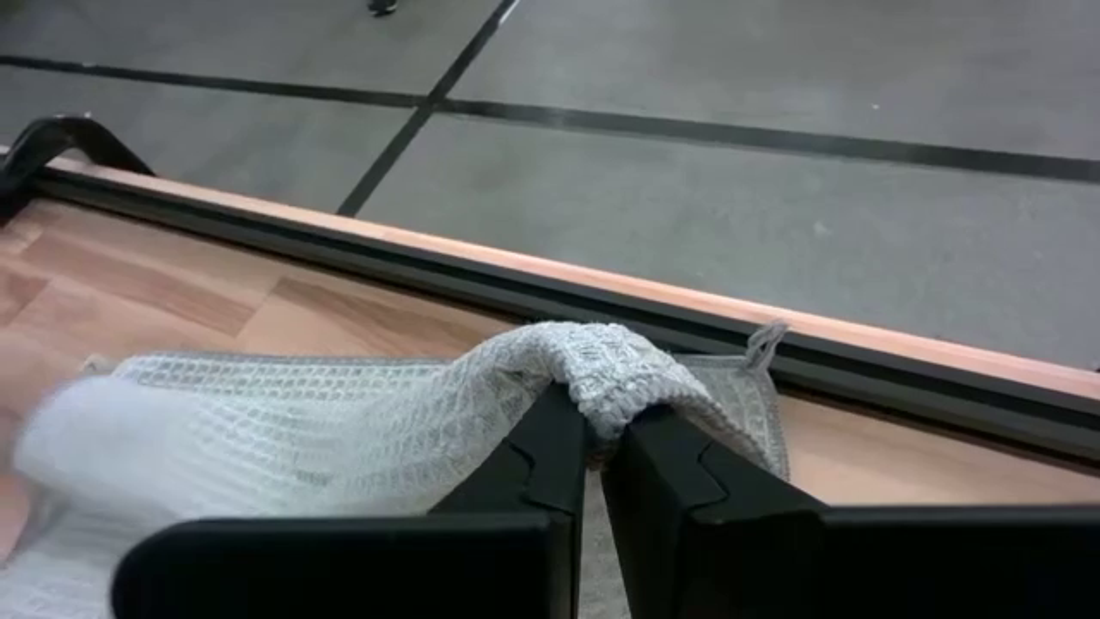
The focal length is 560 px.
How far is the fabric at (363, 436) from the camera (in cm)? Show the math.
Physical size ~ 32.9 cm
Edges: (36, 503), (769, 354)
Apparent size = sqrt((769 - 36)**2 + (503 - 354)**2) = 748 px
Distance from the camera = focal length * physical size / apparent size = 560 * 32.9 / 748 = 24.6 cm
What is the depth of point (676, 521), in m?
0.063
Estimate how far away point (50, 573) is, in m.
0.236
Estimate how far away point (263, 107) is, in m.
2.141
